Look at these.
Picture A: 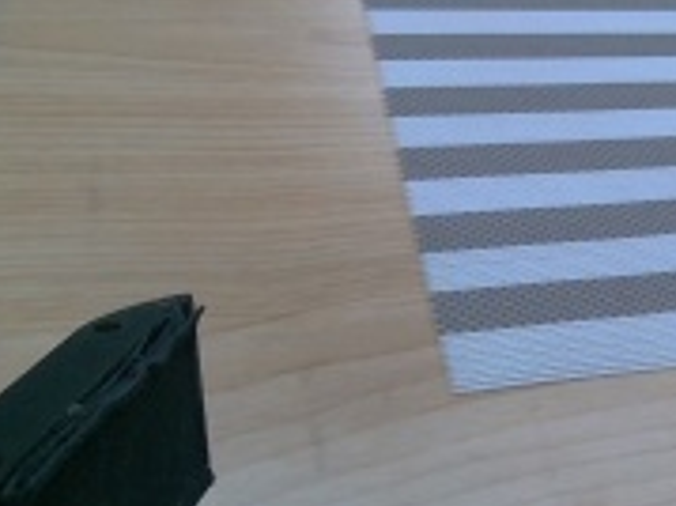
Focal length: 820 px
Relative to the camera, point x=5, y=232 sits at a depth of 7.6 inches.
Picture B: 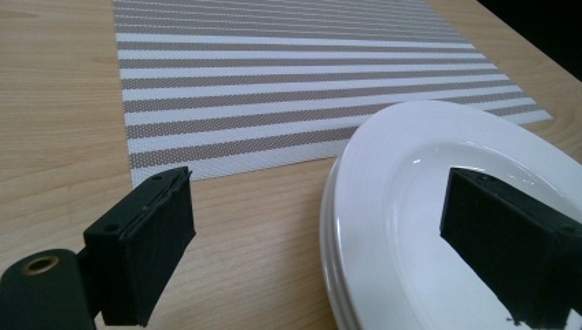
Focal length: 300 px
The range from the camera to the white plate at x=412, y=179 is 7.2 inches.
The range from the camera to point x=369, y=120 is 6.7 inches.
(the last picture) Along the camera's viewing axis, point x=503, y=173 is 7.7 inches out.
